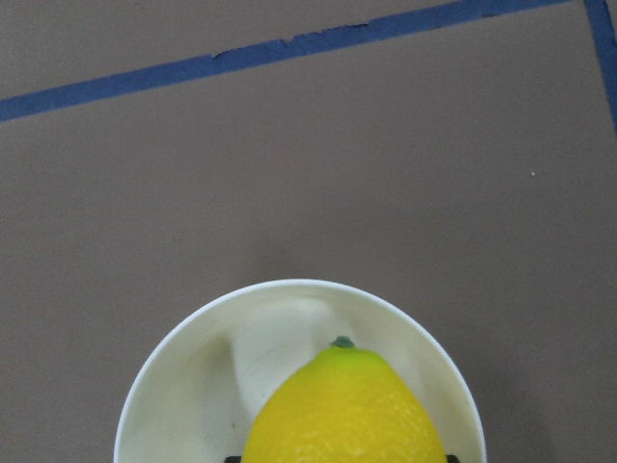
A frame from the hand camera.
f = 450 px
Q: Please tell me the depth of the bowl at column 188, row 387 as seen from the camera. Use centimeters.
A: 17.3 cm
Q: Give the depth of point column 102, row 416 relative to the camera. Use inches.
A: 7.6 in
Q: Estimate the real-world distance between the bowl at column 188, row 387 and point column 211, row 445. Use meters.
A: 0.028 m
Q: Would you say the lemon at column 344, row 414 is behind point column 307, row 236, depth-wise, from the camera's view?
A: no
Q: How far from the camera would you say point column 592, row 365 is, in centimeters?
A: 18.5 cm
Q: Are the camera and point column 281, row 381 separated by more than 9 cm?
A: yes
